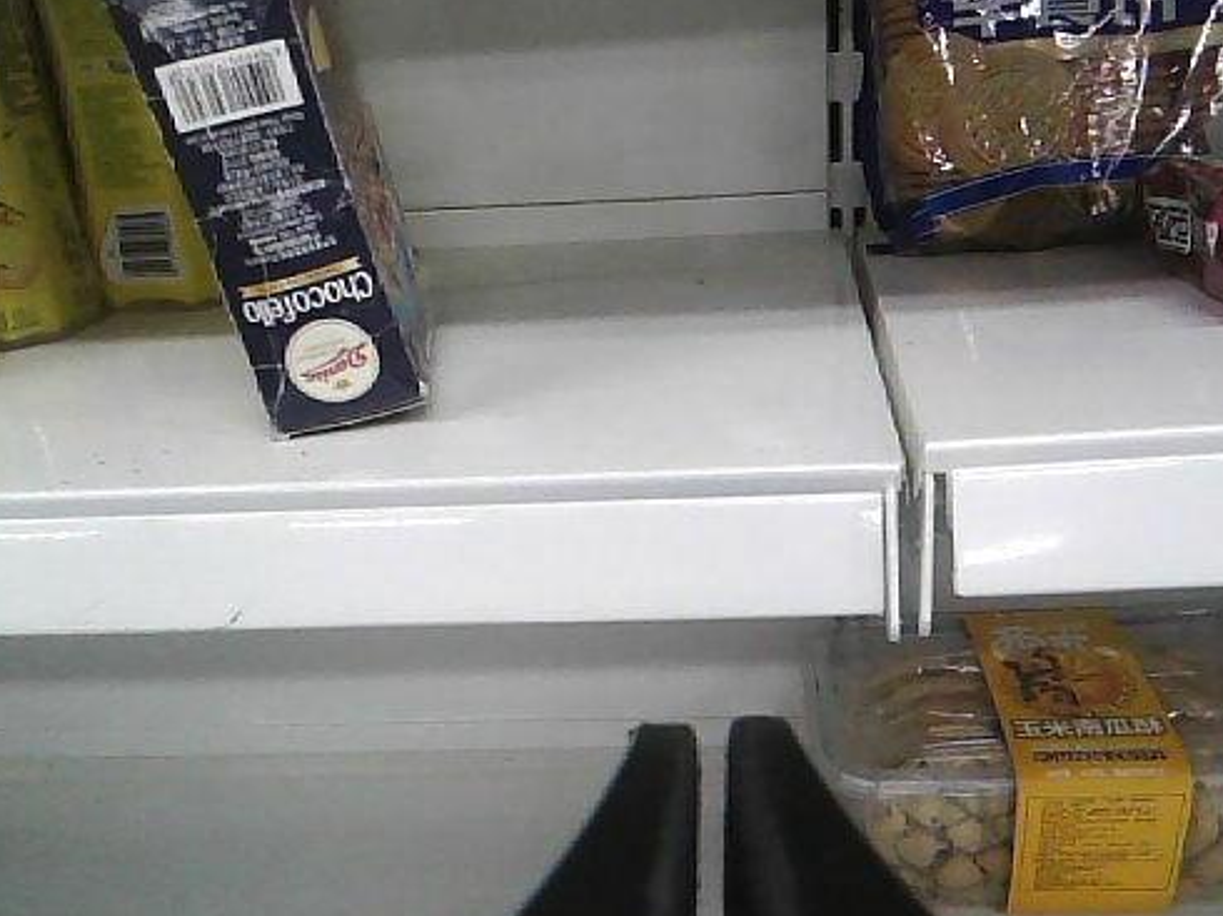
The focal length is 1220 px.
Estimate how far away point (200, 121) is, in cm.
29.9
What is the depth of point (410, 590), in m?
0.294
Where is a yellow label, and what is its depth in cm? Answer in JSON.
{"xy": [1079, 772], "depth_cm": 52.4}
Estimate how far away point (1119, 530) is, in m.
0.268
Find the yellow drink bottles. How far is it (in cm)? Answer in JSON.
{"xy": [6, 170], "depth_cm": 44.5}
